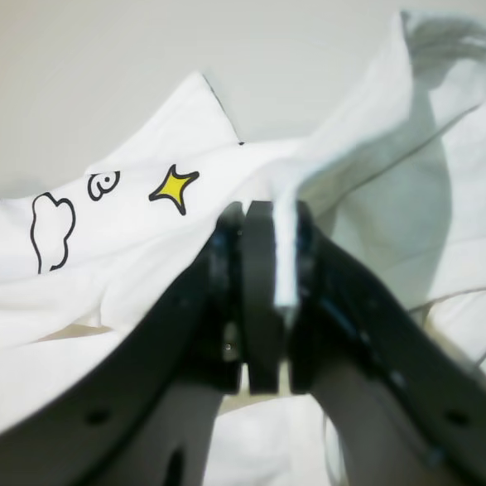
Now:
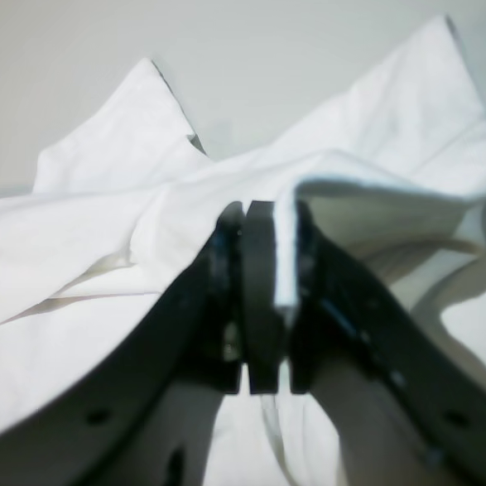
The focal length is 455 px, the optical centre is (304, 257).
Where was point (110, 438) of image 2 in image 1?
on the gripper
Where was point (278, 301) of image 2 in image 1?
moved
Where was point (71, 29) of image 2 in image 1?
[111, 37]
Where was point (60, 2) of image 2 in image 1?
[98, 9]
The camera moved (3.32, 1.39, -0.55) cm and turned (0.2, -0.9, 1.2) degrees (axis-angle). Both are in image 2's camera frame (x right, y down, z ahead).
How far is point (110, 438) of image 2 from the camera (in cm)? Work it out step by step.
In image 1: it moves with the camera, so can't triangulate
Depth by eye: about 5.4 cm
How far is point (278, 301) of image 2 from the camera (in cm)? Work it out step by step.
In image 1: it moved, so can't triangulate
Depth by eye: about 9.4 cm
